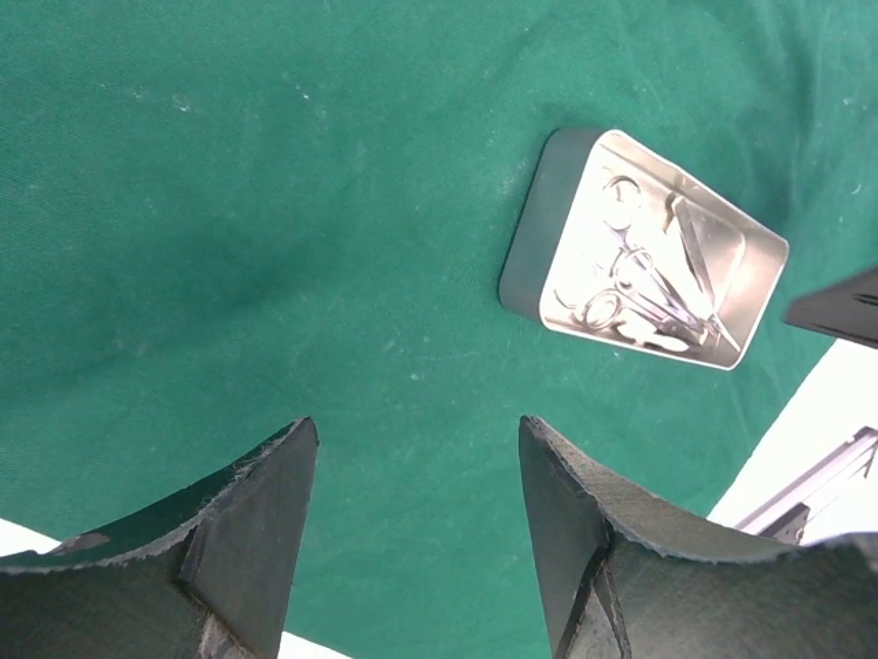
Q1. If a curtain were drawn across the photo starting from the left edge, would the cloth at (x=264, y=198) be hidden before the centre is?
A1. yes

Q2. To protect a centred gripper from the cloth at (x=264, y=198), on which side should a bumper pad go, left or right?
A2. left

